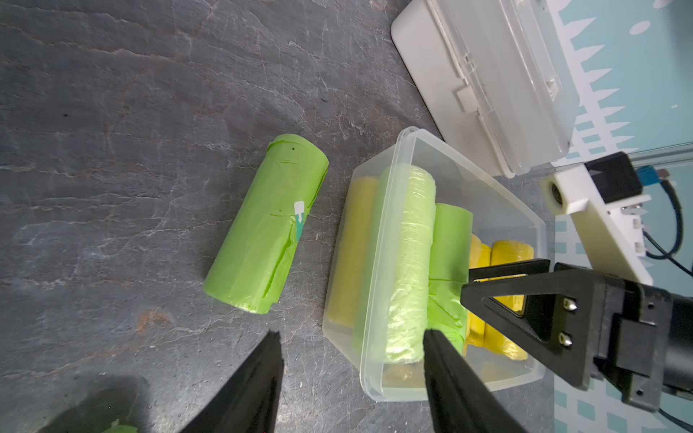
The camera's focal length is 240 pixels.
How much is the width of the green roll at <249, 272>? Tell me briefly. Around 47 millimetres, I'd say.
Compute the real length of the green roll at <249, 272>. Tell me briefly. Around 122 millimetres, longest side.
